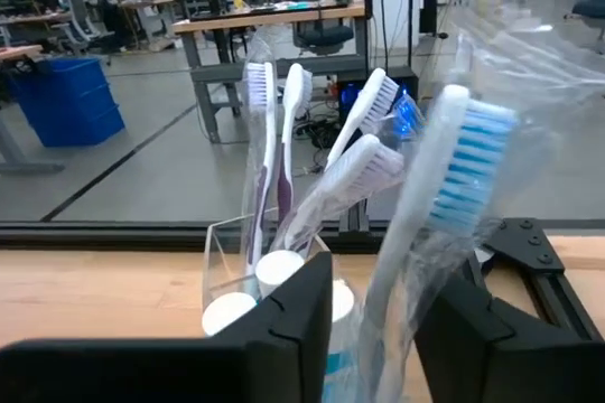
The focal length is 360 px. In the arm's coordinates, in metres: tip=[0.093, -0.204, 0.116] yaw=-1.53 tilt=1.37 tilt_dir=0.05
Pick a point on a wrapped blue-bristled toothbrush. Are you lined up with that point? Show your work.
Wrapped blue-bristled toothbrush: pixel (454, 168)
Spot straight below the gripper: below the image
Gap right in the image ≈ 0.014 m
Gap up in the image ≈ -0.019 m (measured parallel to the ground, though from here the point appears above the landing spot)
Image right, in the arm's axes = (cos(yaw), sin(yaw)) = (cos(-1.53), sin(-1.53)) = (0.041, -0.999)
Image up, in the arm's axes = (-sin(yaw), cos(yaw)) = (0.999, 0.041)
Move = gap right × image right + gap up × image up = 0.014 × (0.041, -0.999) + (-0.019) × (0.999, 0.041) = (-0.018, -0.015) m
Target = tip + move = (0.093, -0.204) + (-0.018, -0.015) = (0.075, -0.219) m
Length of the move = √((-0.018)² + (-0.015)²) = 0.023 m
Lined up (within 0.02 m)? 0.023 ≥ 0.02, so no
